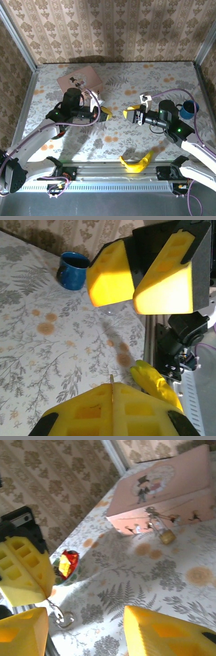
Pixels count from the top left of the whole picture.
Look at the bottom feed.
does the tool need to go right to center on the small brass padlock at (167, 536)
yes
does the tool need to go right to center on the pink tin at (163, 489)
yes
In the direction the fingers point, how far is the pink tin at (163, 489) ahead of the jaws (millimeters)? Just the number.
337
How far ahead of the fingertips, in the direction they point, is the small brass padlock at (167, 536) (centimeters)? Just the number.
29.5
